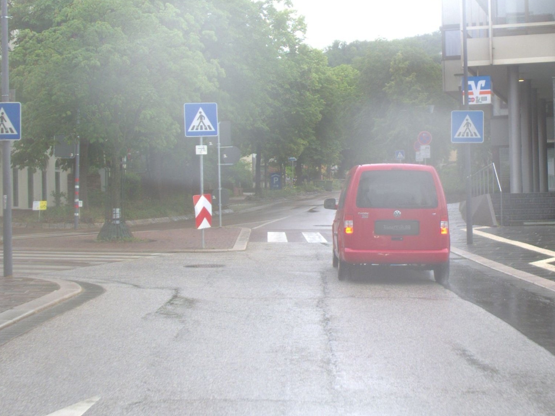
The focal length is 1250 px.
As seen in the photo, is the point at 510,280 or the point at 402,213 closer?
the point at 402,213

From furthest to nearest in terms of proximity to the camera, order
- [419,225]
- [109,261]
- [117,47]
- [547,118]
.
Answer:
[547,118]
[117,47]
[109,261]
[419,225]

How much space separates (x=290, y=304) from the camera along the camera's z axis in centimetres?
1574

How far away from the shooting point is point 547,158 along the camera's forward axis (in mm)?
56047

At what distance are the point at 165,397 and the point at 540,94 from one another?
150ft

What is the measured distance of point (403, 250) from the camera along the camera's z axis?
60.8ft

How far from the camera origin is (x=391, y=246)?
60.8 feet

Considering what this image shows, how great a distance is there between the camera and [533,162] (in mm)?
47721

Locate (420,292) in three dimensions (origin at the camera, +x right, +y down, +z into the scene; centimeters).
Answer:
(203, 119, 1780)

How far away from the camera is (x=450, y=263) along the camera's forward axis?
60.9ft

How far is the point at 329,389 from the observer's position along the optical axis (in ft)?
30.8

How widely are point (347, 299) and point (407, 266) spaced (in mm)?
2459

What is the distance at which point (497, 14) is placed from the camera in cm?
5508

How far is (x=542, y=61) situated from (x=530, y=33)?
1674 millimetres

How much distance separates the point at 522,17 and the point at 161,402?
41.2m

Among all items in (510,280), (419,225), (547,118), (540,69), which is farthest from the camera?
(547,118)

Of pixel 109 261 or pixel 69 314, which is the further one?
pixel 109 261

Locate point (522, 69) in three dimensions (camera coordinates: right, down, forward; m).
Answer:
(9.32, -5.25, 47.78)

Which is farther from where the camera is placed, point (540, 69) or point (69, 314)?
point (540, 69)

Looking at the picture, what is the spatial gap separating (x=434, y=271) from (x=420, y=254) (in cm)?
84

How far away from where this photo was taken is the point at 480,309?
15319mm

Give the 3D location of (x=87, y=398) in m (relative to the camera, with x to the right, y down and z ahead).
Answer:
(-1.34, 1.34, 8.85)

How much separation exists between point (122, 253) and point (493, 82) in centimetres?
2316
